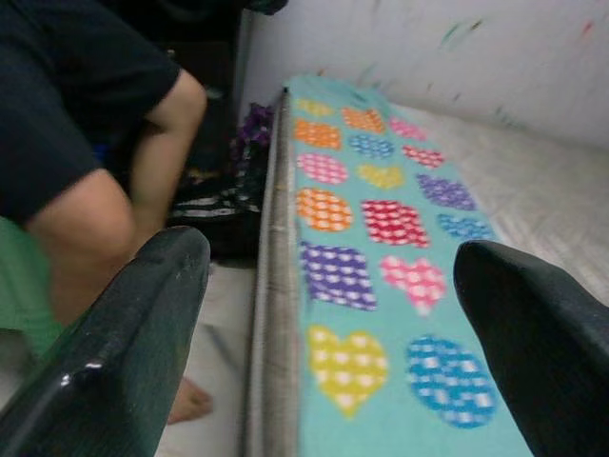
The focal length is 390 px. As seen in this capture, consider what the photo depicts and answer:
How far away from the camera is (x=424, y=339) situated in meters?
0.567

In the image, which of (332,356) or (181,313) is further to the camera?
(332,356)

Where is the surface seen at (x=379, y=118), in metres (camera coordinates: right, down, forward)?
(0.227, -0.340, 1.209)

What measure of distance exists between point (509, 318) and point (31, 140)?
1.790ft

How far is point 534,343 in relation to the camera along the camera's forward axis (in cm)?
6.9

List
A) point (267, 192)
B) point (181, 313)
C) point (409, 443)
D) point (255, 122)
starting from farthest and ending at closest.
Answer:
point (255, 122), point (267, 192), point (409, 443), point (181, 313)

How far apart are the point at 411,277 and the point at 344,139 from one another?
0.495 metres

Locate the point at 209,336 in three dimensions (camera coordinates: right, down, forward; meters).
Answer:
(-0.243, 0.274, 0.960)

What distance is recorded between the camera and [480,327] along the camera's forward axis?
0.090 m

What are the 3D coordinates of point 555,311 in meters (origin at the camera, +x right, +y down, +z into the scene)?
(0.042, 0.014, 0.065)

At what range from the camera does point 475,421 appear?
0.481 metres

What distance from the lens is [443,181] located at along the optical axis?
39.18 inches

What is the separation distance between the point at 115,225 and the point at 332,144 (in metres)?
0.619

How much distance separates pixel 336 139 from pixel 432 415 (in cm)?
72.4

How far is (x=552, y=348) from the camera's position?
0.212 feet

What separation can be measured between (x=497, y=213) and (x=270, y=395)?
718 mm

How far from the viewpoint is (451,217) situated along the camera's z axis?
86.2 cm

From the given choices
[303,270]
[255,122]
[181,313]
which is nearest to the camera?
[181,313]

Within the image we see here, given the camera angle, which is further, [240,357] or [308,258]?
[240,357]

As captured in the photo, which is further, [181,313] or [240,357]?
[240,357]

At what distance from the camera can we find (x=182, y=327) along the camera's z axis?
8.1 cm

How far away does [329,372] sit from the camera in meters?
0.487

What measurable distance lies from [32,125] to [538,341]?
562 mm
